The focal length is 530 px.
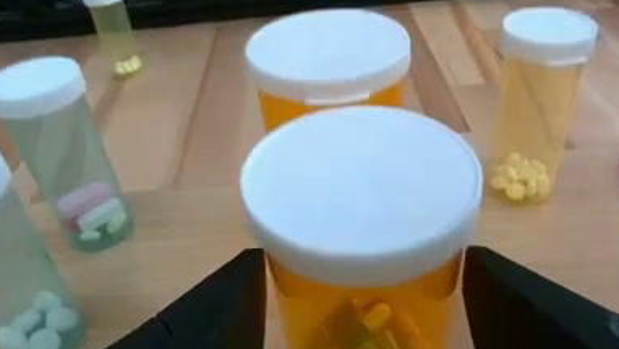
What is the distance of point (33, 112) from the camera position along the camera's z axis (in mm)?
145

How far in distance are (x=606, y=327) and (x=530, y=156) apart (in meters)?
0.112

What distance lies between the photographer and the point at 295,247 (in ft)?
0.283

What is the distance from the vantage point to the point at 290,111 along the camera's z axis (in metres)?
0.137

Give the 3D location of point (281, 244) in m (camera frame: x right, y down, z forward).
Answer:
(-0.005, 0.012, 0.088)

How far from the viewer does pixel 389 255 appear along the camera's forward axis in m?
0.083

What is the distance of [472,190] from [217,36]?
14.88 inches

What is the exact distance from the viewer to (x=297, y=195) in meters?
0.094

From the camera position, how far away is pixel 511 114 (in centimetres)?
16.6

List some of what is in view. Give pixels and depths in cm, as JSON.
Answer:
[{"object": "white-capped orange bottle", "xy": [360, 312], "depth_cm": 9.4}]

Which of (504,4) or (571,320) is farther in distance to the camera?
(504,4)

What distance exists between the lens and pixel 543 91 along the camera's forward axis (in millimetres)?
154

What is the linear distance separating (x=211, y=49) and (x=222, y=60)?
2.5 cm

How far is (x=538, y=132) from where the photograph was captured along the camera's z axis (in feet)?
0.543

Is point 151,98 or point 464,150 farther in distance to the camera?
point 151,98

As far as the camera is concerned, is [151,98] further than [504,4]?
No

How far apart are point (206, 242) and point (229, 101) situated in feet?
0.604

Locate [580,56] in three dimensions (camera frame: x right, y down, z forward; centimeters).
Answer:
(7.5, -3.3, 14.4)
